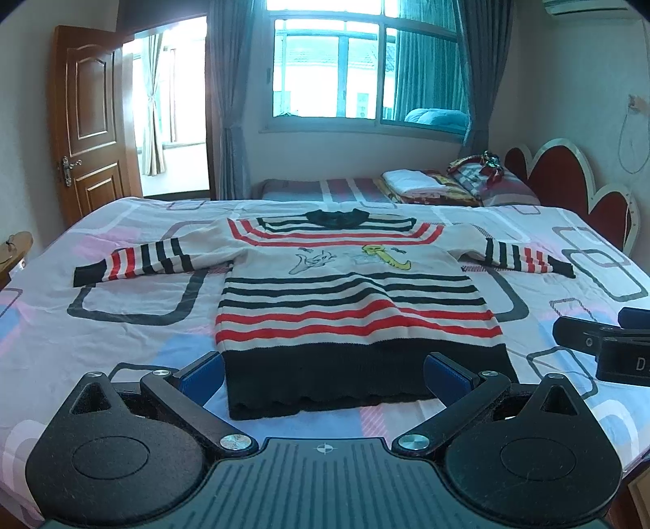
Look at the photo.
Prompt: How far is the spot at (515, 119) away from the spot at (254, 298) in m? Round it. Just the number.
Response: 2.6

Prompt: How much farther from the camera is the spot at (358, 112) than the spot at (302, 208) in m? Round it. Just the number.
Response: 1.3

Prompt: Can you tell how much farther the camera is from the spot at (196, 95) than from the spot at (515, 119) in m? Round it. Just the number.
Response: 1.0

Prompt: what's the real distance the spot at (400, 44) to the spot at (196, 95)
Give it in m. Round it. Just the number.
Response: 2.5

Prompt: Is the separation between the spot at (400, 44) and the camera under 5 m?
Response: yep

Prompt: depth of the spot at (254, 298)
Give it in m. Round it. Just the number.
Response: 0.5

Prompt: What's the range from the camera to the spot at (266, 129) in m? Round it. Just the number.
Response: 2.0

